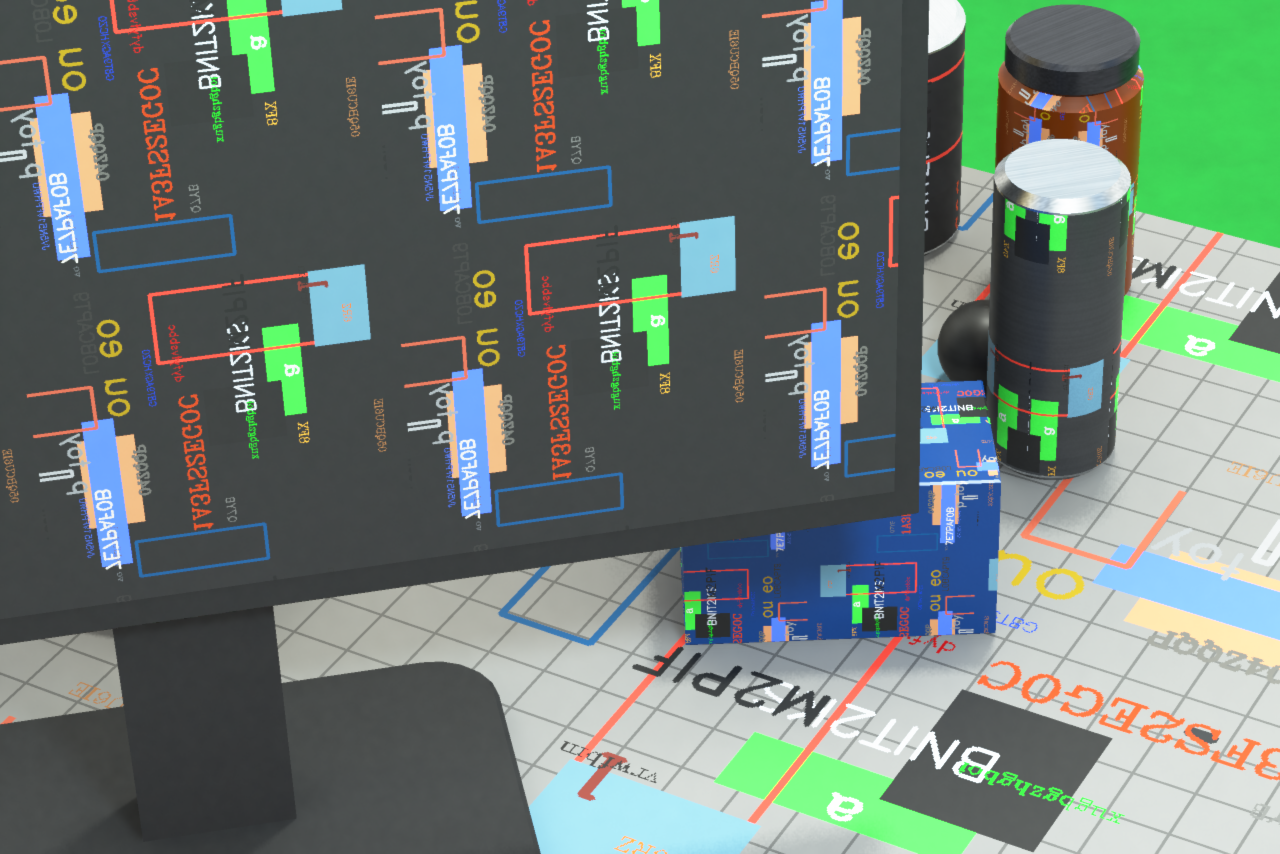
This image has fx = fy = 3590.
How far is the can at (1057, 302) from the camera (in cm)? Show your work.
Actual size ~ 14.0 cm
Endpoints: (1051, 479), (1063, 139)
Size in pixels = sqrt((1063 - 1051)**2 + (479 - 139)**2) = 340 px
Distance = focal length * actual size / size in pixels = 3590 * 14.0 / 340 = 147.8 cm
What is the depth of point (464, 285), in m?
1.16
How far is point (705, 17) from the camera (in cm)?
112.1
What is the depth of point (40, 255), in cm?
112.3
